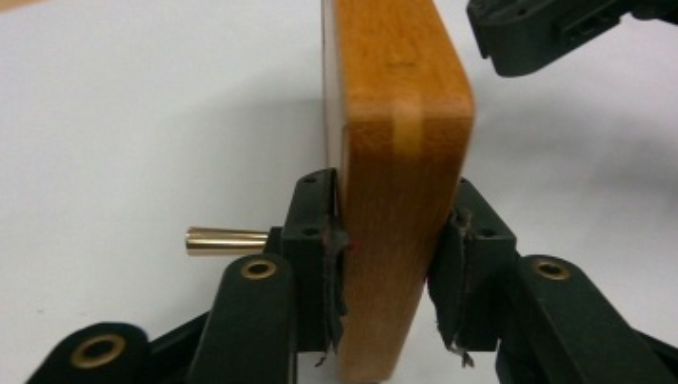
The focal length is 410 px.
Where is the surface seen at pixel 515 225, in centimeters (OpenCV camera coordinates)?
(8.7, 1.6, 20.3)

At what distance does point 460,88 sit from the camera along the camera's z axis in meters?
0.065

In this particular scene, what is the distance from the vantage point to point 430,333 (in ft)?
0.535

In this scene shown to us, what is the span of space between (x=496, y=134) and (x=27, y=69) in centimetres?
29.9

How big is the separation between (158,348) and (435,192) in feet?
0.169

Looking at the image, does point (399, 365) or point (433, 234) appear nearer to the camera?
point (433, 234)

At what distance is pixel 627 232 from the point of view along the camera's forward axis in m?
0.203

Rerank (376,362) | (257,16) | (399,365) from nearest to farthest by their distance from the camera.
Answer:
(376,362) < (399,365) < (257,16)

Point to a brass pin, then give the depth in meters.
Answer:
(226,240), 0.101 meters

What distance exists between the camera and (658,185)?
22.7cm

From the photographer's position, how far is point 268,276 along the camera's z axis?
0.227 feet

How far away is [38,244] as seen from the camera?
0.179 meters

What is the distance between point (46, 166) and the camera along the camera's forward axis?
0.209 metres

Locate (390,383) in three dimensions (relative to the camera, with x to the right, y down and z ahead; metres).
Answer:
(0.019, 0.070, 0.149)

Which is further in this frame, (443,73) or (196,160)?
(196,160)

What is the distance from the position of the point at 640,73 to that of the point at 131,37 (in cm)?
37.9

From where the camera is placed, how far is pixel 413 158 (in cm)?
6.7

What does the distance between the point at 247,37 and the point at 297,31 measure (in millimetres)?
38
